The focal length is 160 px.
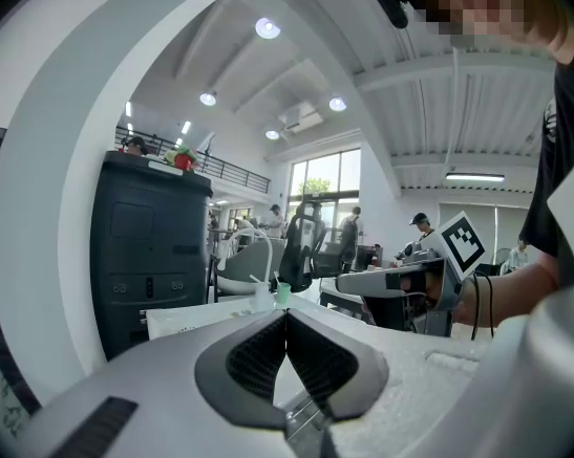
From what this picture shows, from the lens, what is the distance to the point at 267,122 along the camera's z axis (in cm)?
592.1

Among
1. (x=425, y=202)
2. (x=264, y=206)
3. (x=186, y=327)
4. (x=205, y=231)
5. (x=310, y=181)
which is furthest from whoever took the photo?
(x=264, y=206)

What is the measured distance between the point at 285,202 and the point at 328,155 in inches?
109.72

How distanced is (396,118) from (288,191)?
5.736m

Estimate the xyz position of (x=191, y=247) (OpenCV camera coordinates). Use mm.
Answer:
(-426, 85, 643)

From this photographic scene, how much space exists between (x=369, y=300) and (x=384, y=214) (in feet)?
15.603

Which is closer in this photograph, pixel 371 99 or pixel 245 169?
pixel 371 99

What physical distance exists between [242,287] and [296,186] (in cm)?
664.0

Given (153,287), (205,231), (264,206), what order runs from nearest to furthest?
(153,287) < (205,231) < (264,206)

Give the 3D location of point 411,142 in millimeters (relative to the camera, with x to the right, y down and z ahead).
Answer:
(2095, -1458, 2052)

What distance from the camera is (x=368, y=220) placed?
4402mm

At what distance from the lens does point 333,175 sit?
5870 millimetres

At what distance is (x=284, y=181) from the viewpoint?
23.822ft

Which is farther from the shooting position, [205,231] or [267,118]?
[267,118]

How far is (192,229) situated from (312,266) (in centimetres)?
126.3

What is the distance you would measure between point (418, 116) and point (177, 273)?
9.828ft

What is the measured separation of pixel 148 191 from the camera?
1.584 feet

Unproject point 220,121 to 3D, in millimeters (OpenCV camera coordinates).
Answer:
(-2625, -4307, 5302)

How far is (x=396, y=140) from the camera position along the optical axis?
7.124 feet

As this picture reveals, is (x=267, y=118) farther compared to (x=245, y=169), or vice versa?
(x=245, y=169)

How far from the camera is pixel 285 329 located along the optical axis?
0.323ft

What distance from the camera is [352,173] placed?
525.3 cm

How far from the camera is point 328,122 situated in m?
5.259
